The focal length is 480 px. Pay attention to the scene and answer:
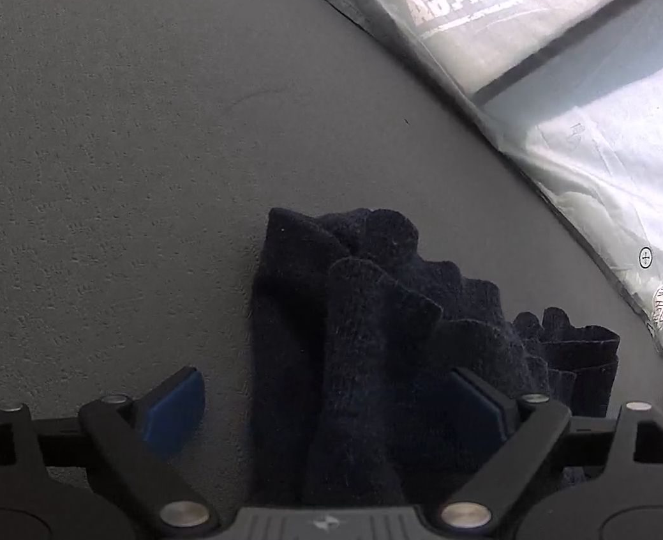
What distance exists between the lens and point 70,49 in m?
0.177

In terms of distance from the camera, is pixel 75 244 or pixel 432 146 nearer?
pixel 75 244

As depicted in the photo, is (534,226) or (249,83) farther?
(534,226)

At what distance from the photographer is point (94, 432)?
82 mm

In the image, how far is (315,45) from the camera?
30.7 cm

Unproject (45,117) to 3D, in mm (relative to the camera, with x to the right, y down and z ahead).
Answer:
(-114, -61, 159)

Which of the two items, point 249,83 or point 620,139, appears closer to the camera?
point 249,83

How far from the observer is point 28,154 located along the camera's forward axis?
0.491ft

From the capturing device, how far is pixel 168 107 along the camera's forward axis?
0.203m

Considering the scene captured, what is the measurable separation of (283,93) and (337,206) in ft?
0.246

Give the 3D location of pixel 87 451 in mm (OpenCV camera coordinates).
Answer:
(-51, 38, 85)

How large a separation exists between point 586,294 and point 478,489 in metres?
0.488

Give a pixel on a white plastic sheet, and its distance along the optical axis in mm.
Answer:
(581, 9), 320 mm

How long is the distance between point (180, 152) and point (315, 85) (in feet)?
0.401

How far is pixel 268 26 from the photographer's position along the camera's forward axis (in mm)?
280

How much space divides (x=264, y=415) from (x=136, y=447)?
0.091 metres

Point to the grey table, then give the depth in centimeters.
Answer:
(38,117), 15.7 centimeters

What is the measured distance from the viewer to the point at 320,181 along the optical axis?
0.829ft

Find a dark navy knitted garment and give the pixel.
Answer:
[377,328]

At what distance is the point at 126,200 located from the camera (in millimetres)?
173
